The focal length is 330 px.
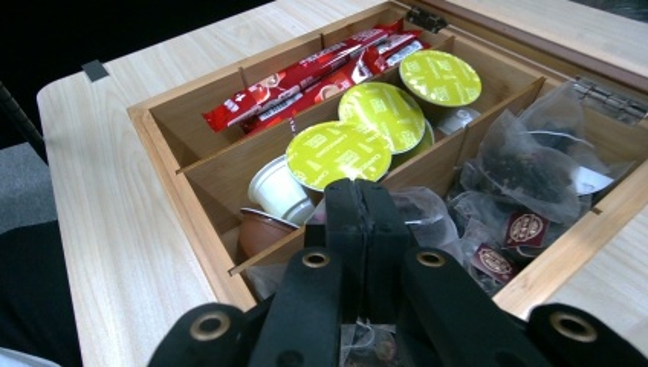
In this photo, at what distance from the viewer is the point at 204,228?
0.497ft

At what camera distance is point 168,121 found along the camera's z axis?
0.738ft

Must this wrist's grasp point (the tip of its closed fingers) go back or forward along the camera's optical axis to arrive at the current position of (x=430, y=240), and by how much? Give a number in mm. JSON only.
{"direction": "forward", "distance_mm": 43}

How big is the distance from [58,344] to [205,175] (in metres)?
0.219

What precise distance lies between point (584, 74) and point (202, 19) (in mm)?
836

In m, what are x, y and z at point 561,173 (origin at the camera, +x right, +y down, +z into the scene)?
(0.118, -0.005, 0.163)

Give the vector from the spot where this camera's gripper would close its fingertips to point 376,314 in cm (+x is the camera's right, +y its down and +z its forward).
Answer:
(0.4, 2.5, -3.1)

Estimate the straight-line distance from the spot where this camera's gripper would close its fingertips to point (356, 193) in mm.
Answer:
9

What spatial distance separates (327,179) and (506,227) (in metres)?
0.095

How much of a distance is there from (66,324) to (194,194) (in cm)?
21.9

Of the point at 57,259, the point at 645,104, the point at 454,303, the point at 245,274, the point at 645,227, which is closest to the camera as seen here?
the point at 454,303

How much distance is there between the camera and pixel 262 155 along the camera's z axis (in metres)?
0.198

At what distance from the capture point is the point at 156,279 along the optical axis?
21.9 centimetres

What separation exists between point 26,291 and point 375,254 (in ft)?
1.173

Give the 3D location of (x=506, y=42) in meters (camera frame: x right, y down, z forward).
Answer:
(0.119, -0.092, 0.215)

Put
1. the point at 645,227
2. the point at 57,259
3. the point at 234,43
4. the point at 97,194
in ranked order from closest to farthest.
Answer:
the point at 645,227
the point at 97,194
the point at 57,259
the point at 234,43

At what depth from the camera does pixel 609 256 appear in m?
0.205

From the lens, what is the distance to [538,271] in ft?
0.413

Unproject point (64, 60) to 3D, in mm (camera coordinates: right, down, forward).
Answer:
(-615, -292, 784)

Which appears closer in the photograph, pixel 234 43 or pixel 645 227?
pixel 645 227

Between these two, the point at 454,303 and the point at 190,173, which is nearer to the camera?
the point at 454,303

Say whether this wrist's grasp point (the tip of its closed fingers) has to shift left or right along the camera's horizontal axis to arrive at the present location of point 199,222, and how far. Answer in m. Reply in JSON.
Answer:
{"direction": "left", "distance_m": 0.066}

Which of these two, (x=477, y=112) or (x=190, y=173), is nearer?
(x=190, y=173)

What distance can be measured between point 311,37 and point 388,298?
22.5 centimetres

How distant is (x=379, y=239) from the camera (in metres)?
0.077

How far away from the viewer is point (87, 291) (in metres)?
0.217

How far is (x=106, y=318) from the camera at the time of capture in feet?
0.672
